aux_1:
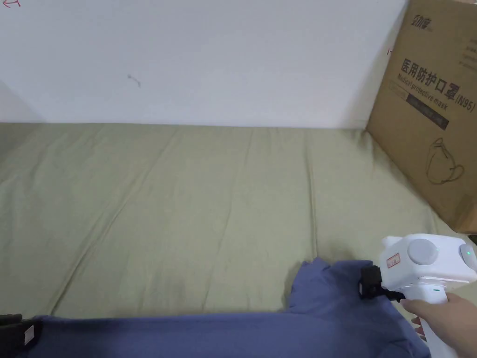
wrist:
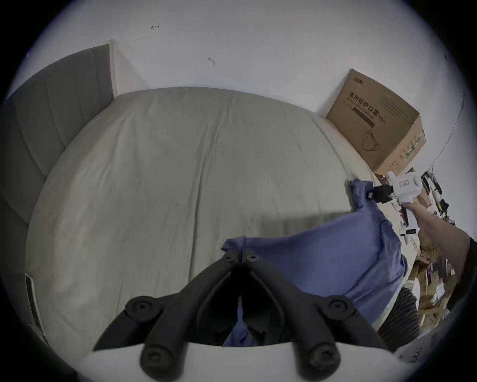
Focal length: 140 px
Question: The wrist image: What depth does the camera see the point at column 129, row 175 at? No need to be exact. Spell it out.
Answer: nine inches

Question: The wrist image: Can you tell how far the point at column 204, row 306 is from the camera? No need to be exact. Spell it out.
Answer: two inches

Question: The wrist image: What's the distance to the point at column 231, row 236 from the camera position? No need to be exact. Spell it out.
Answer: nine inches

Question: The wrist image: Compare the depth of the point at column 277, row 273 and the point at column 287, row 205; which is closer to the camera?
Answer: the point at column 277, row 273

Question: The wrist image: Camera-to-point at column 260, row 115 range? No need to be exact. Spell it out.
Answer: twenty inches

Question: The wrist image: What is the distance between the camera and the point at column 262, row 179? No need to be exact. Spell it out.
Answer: twelve inches

